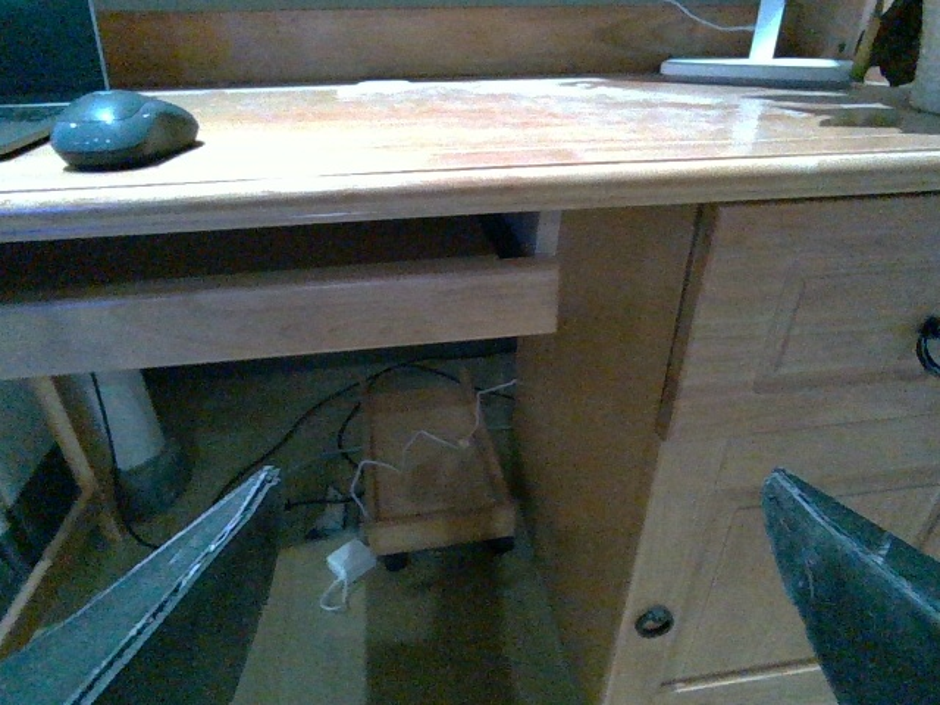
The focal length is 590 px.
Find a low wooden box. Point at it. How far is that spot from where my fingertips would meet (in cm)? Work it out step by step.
Where the fingertips would meet: at (516, 490), depth ≈ 10.0 cm
Low wooden box: at (445, 498), depth ≈ 100.2 cm
Forward = object depth - fingertip depth = 100.2 - 10.0 = 90.2 cm
Right of the fingertips ≈ -5.0 cm
Down from the fingertips ≈ 21.6 cm
Total distance = √(forward² + right² + down²) = √(90.2² + (-5.0)² + 21.6²) = 92.9 cm
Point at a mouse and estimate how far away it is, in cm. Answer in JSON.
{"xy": [112, 128], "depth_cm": 32.0}
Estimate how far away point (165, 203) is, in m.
0.288
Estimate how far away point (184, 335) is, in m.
0.323
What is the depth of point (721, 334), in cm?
41.0
